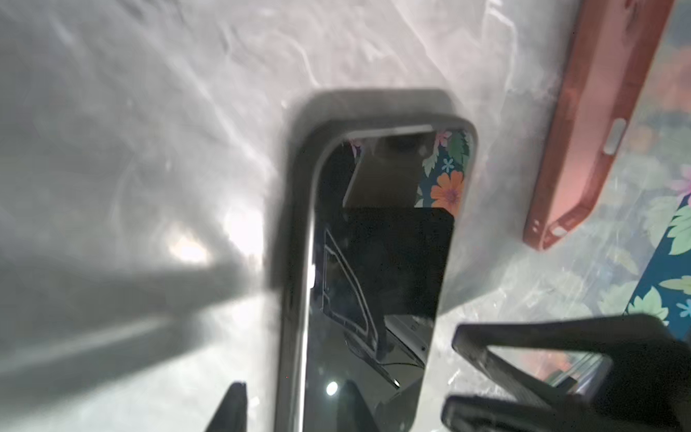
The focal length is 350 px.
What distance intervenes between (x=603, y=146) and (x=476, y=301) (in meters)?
0.128

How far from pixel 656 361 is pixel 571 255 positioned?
17.2 cm

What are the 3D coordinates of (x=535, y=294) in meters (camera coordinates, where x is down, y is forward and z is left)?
(0.056, 0.293, -0.142)

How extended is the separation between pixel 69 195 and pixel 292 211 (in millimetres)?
57

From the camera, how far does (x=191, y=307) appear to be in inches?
3.66

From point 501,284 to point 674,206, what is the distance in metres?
0.447

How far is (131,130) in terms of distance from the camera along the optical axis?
6.7cm

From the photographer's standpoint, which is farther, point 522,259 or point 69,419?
point 522,259

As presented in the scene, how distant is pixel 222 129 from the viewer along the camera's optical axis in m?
0.081

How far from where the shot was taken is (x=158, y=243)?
0.080 meters

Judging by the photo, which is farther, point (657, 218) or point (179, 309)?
point (657, 218)

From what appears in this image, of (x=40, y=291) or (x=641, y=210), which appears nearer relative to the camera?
(x=40, y=291)

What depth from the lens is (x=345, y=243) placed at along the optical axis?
10.7cm

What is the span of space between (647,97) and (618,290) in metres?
0.313

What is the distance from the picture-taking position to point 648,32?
214 millimetres

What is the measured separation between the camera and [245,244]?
97 mm

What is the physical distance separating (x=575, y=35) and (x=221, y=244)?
18.4 centimetres

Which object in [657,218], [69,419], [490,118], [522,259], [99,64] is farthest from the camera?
[657,218]

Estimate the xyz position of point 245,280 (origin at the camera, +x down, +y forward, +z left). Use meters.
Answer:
(0.018, 0.102, 0.031)

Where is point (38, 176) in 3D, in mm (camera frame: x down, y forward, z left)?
(-7, 59, 60)

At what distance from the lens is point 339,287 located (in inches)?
4.37

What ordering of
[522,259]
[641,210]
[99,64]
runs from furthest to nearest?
[641,210]
[522,259]
[99,64]

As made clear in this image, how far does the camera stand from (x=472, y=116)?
14.8cm
